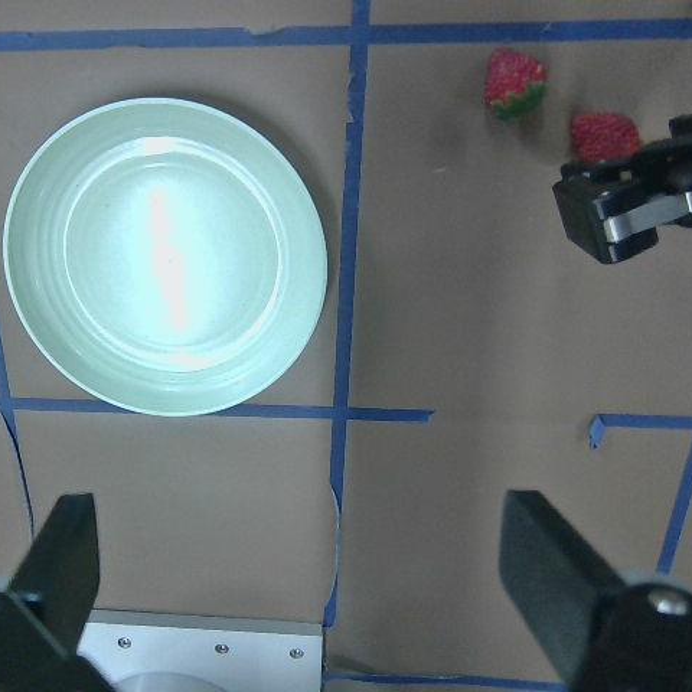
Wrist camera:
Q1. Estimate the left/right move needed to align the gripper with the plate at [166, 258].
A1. 2.7 in left, roughly.

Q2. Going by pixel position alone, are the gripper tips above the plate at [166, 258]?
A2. No.

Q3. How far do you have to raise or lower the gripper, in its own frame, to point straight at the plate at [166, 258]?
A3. The up/down offset of the plate at [166, 258] from the tool axis, in the end effector's frame, is 1.4 in up.

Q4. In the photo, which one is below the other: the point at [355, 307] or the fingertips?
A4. The fingertips appear below the point at [355, 307] in the photo.

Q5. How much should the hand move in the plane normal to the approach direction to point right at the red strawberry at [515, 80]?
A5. It's 4.8 in right and 5.2 in up in the gripper's frame.

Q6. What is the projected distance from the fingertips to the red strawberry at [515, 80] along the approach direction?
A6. 8.8 in.

